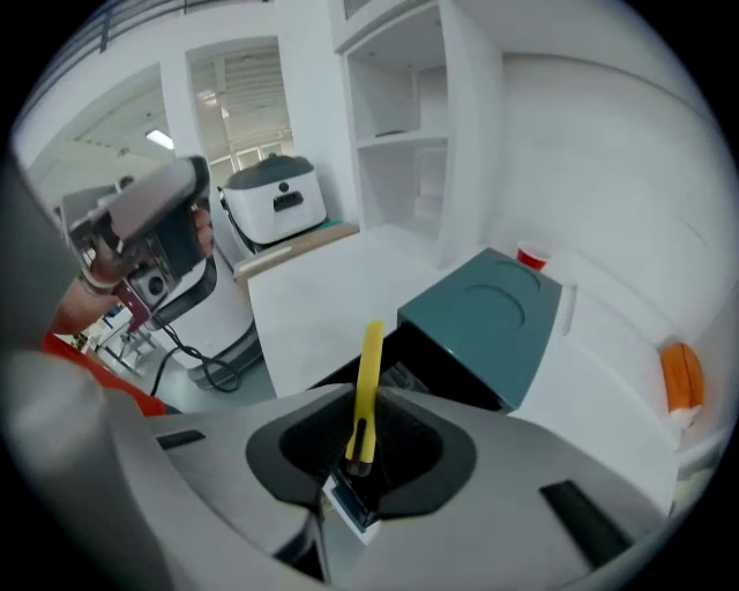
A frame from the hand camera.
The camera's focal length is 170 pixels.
Prompt: Which is nearer to us in this shot, the point at [378, 233] or the point at [491, 382]?
Response: point at [491, 382]

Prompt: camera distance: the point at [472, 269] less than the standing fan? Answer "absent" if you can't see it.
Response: absent

Prompt: Point to a dark teal box. Answer "absent" if you can't see it.
Response: [486, 319]

Prompt: At which pixel can you see the yellow utility knife, and how far away, in meters? Answer "absent" if you can't see it.
Response: [366, 393], 0.102 m

Prompt: Can you measure the point at [383, 159] to the point at [248, 331]? Report lengths in meters.
Response: 1.152

